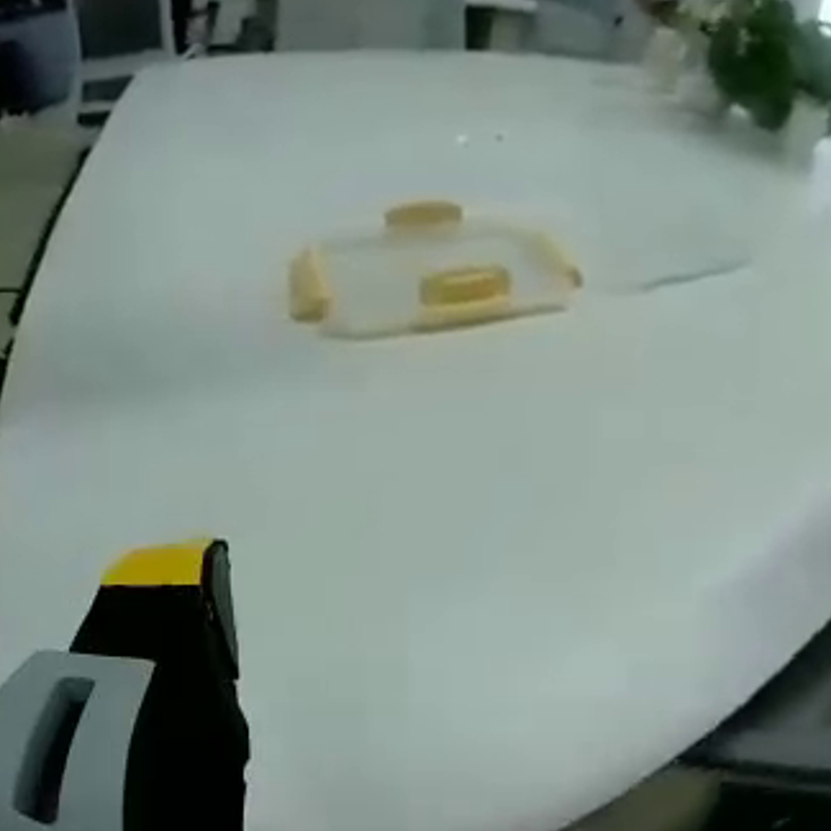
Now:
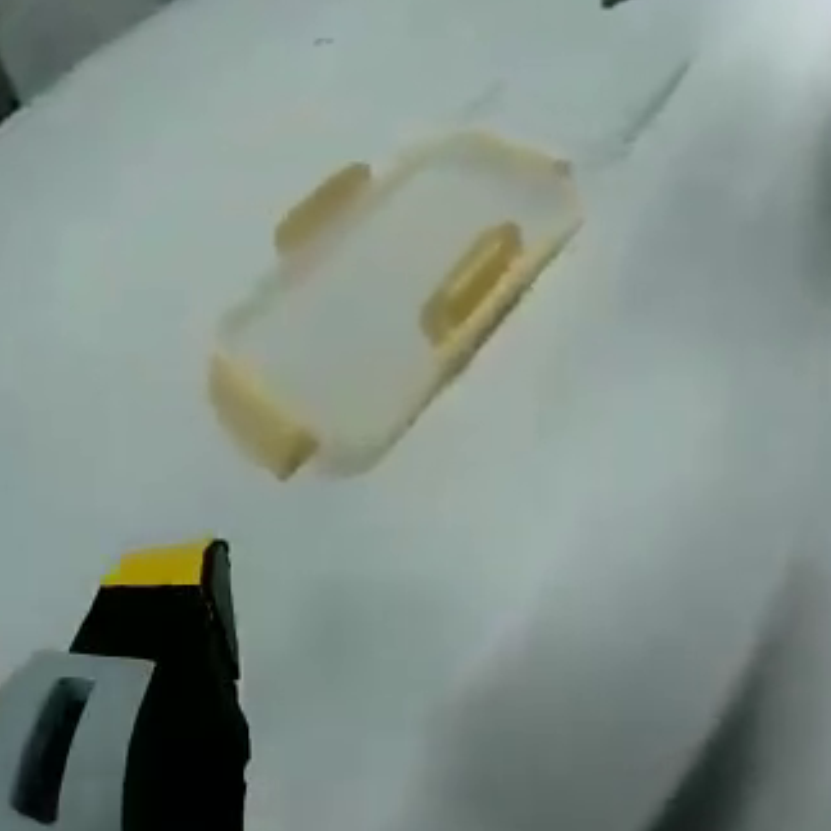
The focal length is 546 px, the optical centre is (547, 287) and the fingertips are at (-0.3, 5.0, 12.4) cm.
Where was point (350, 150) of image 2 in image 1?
[459, 197]
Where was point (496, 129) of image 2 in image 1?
[556, 238]
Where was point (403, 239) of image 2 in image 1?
[453, 259]
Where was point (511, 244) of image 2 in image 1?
[500, 282]
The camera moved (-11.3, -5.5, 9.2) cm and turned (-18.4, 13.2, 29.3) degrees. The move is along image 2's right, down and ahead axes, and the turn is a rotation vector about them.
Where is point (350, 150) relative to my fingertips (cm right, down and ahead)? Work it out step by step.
In image 1: (459, 197)
Lens distortion: too large to triangulate
Depth ≈ 31.7 cm
Right of the camera ≈ -12.3 cm
Down from the camera ≈ -8.5 cm
From the fingertips = (right, down, depth) − fingertips = (-12.3, -8.5, 31.7) − (-0.3, 5.0, 12.4) = (-12.0, -13.5, 19.3) cm
If I closed now, would that point be between the fingertips? no
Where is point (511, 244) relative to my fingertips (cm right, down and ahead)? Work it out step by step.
In image 1: (500, 282)
Lens distortion: small
Without the rotation = (500, 282) rotated by (18.4, -13.2, -29.3) degrees = (324, 163)
Disparity in x = 324 − 511 = -187 px
Pixels from centre = 324 − 547 = -223 px
Depth = (focal length × move right − pixels from centre × move ahead) / disparity = (546 × (-11.3) − (-223) × 9.2) / (-187) = (-6169.8 − (-2051.6)) / (-187) = -4118.2 / (-187) = 22.0 cm
Right of the camera = (x − centre x) × depth / focal length = (511 − 547) × 22.0 / 546 = -1.5 cm
Down from the camera = (y − centre y) × depth / focal length = (244 − 287) × 22.0 / 546 = -1.7 cm
From the fingertips = (right, down, depth) − fingertips = (-1.5, -1.7, 22.0) − (-0.3, 5.0, 12.4) = (-1.2, -6.7, 9.6) cm
If I closed now, would that point be between the fingertips? no
